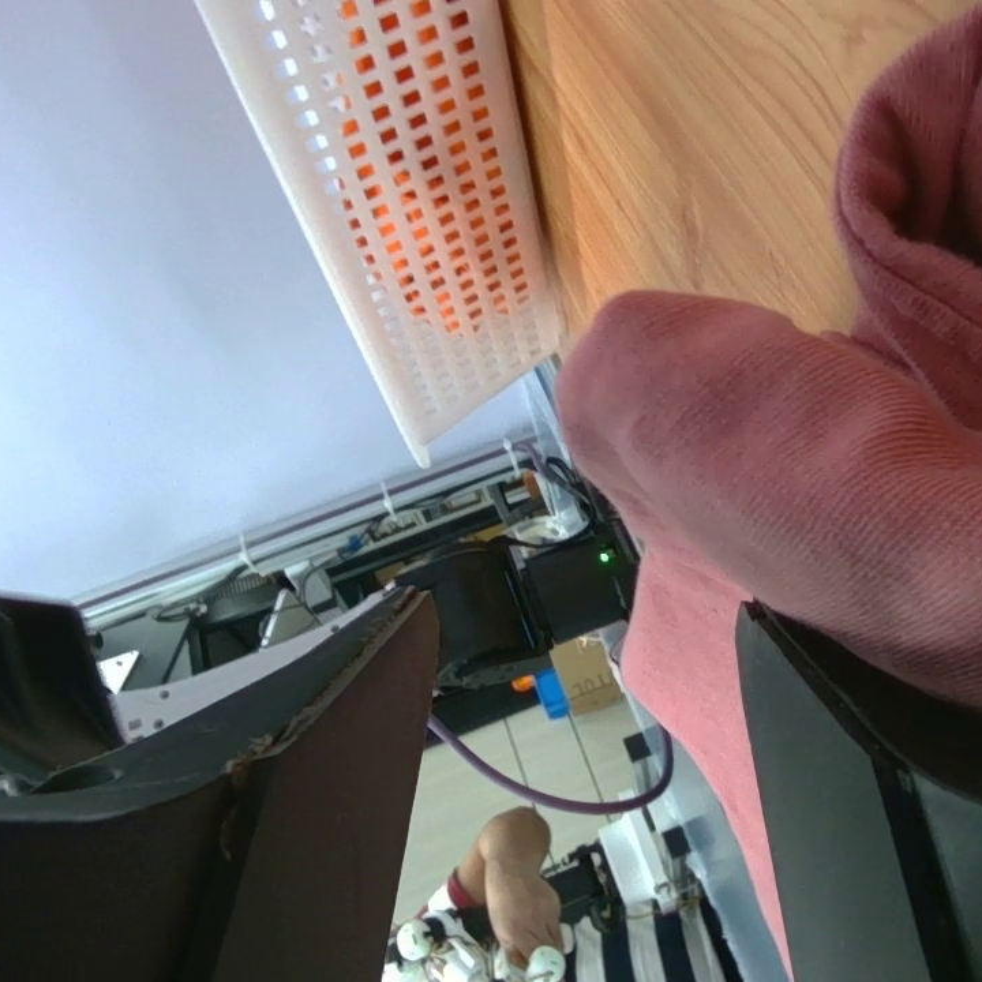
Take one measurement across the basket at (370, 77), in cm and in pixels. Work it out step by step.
Actual size ≈ 10.6 cm
Edge pixels: (306, 235), (521, 133)
Size in pixels = sqrt((521 - 306)^2 + (235 - 133)^2) = 238 px
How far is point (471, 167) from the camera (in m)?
0.391
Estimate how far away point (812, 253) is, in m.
0.174
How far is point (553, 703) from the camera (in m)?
4.186
